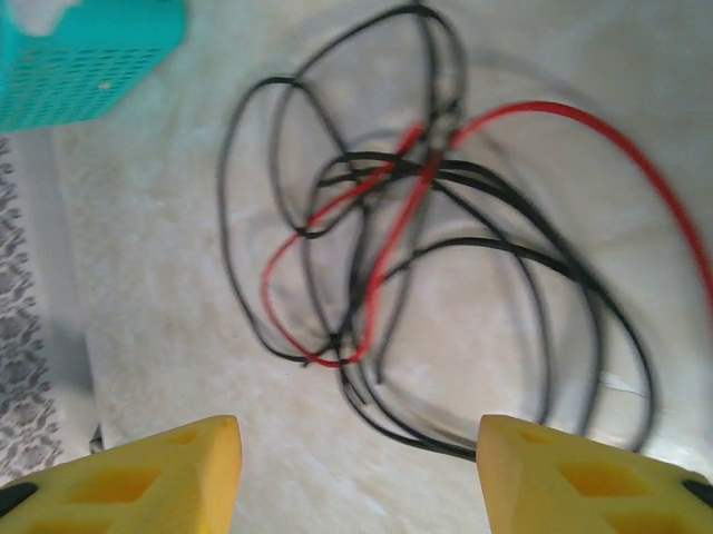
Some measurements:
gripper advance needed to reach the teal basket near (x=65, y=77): 23.5 centimeters
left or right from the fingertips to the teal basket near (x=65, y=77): left
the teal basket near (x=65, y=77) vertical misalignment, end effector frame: up: 6.4 centimeters
